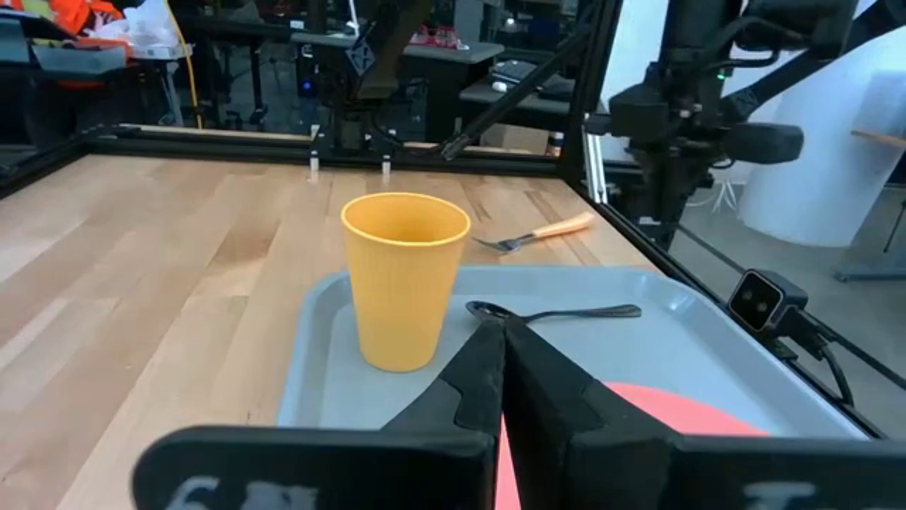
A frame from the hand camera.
The TCP must translate sideways to align with the cup, by 0.04 m left.
For the fingertips to be even with the cup, the arm must advance 0.16 m.
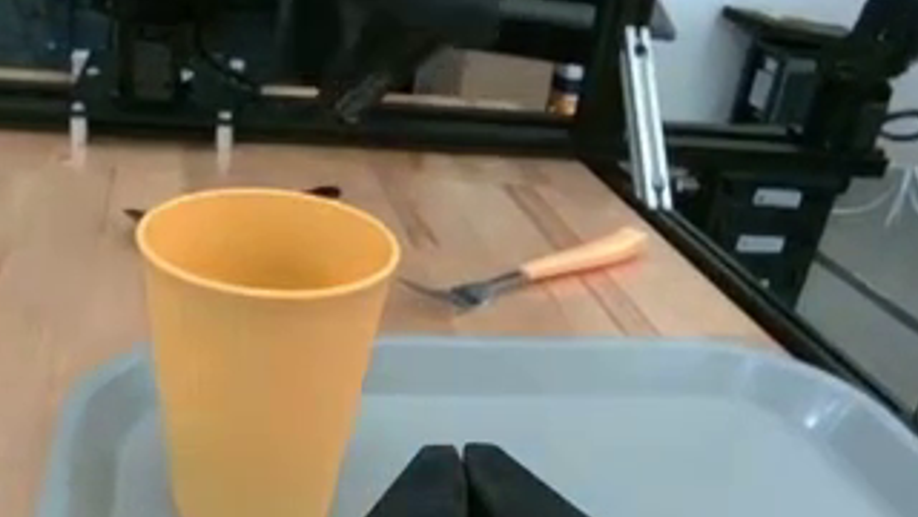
The TCP must translate sideways to align with the cup, by 0.04 m left.
For the fingertips to be even with the cup, the arm must advance 0.16 m.
